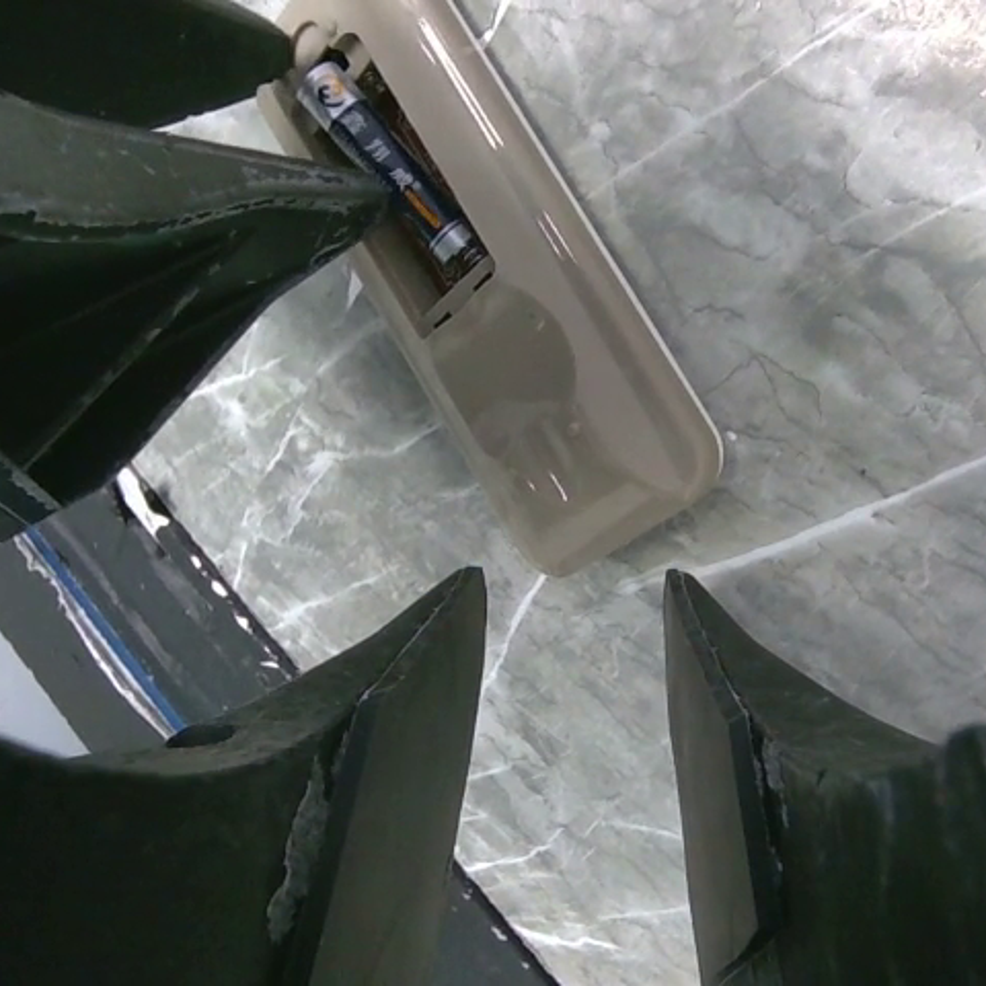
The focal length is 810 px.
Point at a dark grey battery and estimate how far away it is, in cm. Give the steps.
Location: (331, 97)
Opposite edges: (313, 69), (461, 253)
Apparent size = sqrt((461 - 313)**2 + (253 - 69)**2) = 236 px
True size ~ 4.7 cm
Depth = focal length * true size / apparent size = 810 * 4.7 / 236 = 16.1 cm
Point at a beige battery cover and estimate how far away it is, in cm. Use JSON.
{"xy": [574, 415], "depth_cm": 15.0}
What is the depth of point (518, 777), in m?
0.208
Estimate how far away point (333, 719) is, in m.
0.080
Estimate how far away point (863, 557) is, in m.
0.152
